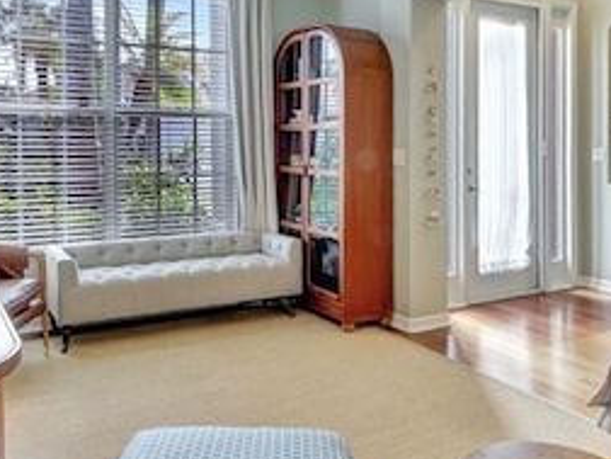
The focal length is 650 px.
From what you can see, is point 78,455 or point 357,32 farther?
point 357,32

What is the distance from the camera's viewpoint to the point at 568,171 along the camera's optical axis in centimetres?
579

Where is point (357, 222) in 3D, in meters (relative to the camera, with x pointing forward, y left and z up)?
(4.54, -0.36, 0.07)

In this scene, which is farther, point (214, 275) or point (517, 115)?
point (517, 115)

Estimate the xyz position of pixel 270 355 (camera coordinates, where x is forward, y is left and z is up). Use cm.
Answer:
(400, 21, -73)

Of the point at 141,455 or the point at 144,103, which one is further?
the point at 144,103

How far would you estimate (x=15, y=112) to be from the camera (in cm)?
435

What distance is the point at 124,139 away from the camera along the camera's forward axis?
4.73m

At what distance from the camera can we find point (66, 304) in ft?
13.3

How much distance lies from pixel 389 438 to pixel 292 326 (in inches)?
68.8

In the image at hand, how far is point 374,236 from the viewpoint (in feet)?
15.2

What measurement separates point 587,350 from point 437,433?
1.65 meters

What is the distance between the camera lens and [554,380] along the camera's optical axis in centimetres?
366

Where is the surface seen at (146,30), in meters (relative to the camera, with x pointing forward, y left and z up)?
(4.71, 1.18, 1.49)

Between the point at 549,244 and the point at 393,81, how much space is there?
2265mm

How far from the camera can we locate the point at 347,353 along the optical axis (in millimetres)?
4087

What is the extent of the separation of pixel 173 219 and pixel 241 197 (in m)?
0.54

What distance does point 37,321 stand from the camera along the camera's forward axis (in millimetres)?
4445

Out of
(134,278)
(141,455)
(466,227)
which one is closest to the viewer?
(141,455)

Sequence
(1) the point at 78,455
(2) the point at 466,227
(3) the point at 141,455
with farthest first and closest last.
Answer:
(2) the point at 466,227, (1) the point at 78,455, (3) the point at 141,455

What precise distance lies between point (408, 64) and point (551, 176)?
210 centimetres

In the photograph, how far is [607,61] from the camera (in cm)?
558

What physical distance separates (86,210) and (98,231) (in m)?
0.18
